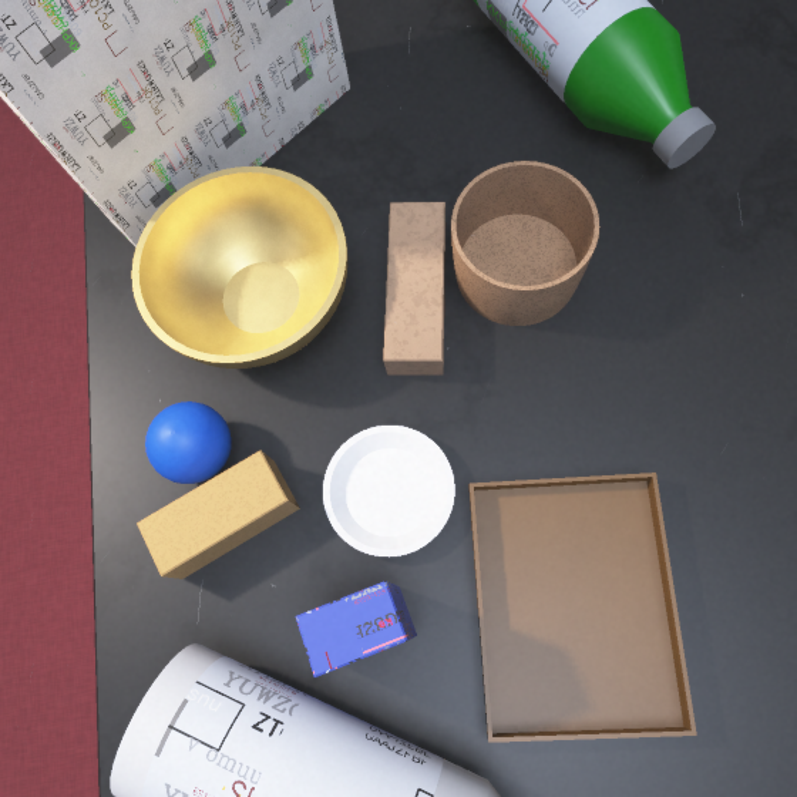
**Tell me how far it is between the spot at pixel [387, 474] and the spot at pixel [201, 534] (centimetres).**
around 9.8 cm

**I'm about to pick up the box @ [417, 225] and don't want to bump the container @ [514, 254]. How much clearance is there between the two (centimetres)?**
around 0.5 cm

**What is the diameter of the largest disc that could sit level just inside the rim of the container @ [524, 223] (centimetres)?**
around 6.9 cm

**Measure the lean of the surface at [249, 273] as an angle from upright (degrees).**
around 89 deg

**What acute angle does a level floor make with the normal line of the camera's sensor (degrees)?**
around 72 deg

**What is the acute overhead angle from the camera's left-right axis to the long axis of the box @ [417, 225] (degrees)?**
around 88 deg

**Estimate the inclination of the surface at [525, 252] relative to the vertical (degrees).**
around 90 deg

